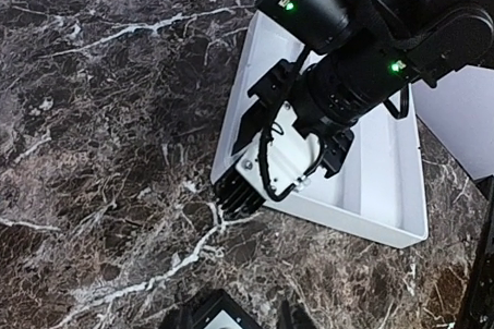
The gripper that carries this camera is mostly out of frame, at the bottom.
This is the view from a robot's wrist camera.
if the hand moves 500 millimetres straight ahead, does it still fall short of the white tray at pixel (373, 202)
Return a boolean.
false
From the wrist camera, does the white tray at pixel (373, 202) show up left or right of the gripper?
Confirmed: right.
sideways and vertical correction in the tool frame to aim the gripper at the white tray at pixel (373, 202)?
Move 176 millimetres right and 175 millimetres down.
